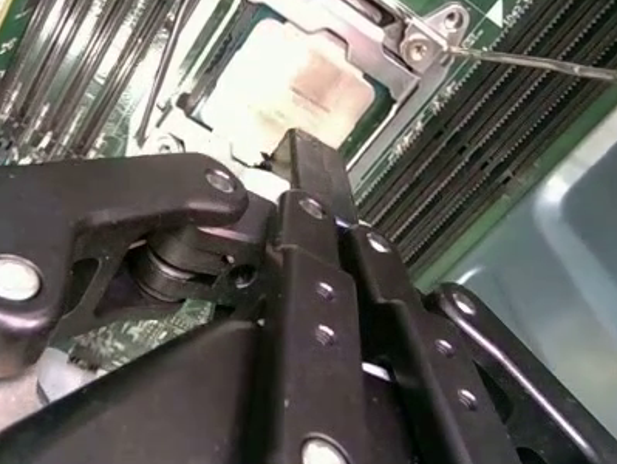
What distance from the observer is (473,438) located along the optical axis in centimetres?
7.9

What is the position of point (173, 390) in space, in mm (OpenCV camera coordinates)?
(-16, 18, 70)

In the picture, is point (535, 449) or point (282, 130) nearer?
point (535, 449)

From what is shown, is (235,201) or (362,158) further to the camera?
(362,158)

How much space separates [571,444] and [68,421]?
0.079 metres

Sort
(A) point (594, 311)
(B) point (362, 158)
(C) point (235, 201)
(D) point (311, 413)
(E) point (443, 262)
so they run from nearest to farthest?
(D) point (311, 413) → (C) point (235, 201) → (A) point (594, 311) → (B) point (362, 158) → (E) point (443, 262)

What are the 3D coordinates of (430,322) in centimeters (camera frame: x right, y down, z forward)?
(2.0, 1.5, 10.2)

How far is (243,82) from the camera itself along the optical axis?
0.182 m

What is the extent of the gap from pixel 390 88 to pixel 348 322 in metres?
0.115

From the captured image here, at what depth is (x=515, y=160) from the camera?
21.0cm

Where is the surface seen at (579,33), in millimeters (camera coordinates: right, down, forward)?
(80, -59, 186)

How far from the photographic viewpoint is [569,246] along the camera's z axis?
0.199 metres

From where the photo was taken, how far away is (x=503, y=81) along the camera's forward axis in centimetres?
19.6

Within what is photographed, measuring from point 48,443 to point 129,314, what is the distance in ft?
0.161

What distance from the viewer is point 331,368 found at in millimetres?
77

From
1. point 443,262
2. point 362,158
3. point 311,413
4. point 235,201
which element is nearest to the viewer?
point 311,413

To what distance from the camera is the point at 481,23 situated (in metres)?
0.186

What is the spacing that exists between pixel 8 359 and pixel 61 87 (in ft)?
0.452

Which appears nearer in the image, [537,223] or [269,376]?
[269,376]

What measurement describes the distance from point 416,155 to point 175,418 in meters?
0.156

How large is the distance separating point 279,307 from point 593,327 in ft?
0.406

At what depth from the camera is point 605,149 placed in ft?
0.680

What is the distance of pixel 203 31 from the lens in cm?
17.9
